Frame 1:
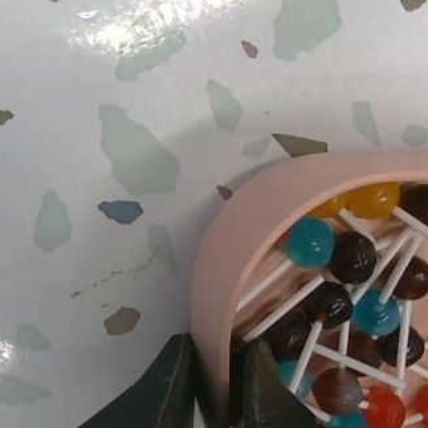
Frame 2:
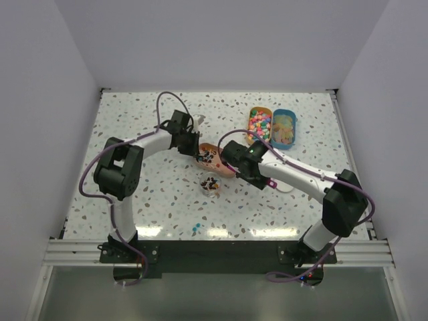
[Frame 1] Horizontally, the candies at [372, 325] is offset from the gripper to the right.
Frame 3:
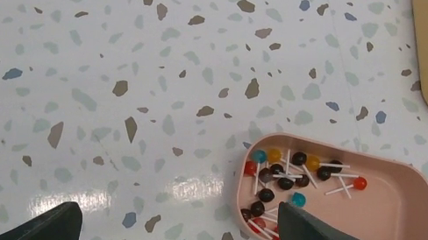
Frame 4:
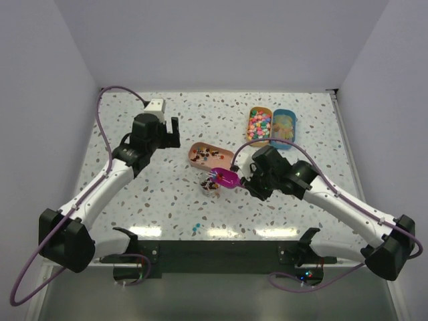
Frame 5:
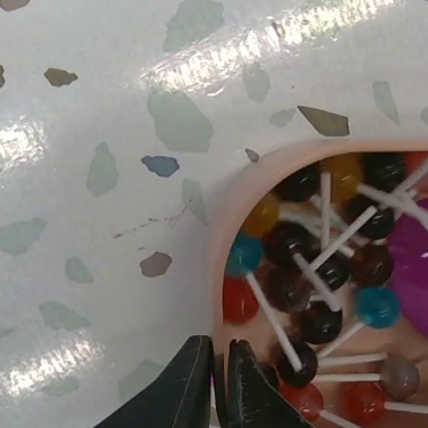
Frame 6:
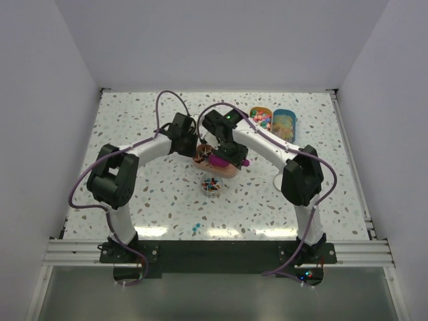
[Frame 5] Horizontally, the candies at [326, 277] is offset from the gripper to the right.
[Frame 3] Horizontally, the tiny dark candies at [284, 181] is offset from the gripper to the right.
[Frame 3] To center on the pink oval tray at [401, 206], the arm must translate right.
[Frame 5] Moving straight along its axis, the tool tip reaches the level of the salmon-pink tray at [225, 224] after 1 in.
